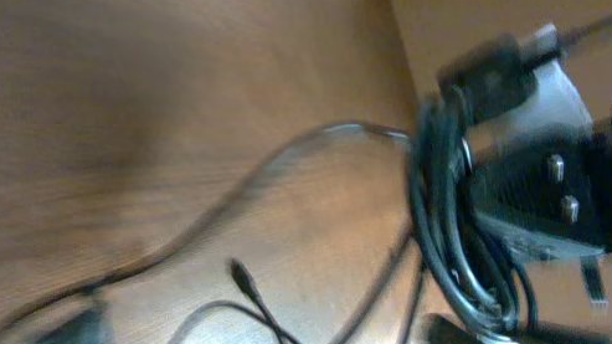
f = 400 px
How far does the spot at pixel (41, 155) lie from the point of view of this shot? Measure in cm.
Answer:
Roughly 21.9 cm from the viewpoint.
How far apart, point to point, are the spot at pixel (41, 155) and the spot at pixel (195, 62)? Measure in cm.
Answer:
Best guess: 16.4 cm.
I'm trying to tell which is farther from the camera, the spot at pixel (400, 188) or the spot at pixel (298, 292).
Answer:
It would be the spot at pixel (400, 188).
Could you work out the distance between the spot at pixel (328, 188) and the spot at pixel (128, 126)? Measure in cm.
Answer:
Best guess: 26.9 cm.
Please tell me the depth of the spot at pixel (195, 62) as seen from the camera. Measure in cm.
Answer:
Somewhere near 34.8 cm.
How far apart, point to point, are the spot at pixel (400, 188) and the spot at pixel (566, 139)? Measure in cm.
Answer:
Roughly 48.8 cm in a straight line.
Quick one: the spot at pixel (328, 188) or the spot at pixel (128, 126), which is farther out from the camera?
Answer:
It's the spot at pixel (328, 188).
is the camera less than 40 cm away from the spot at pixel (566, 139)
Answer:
yes
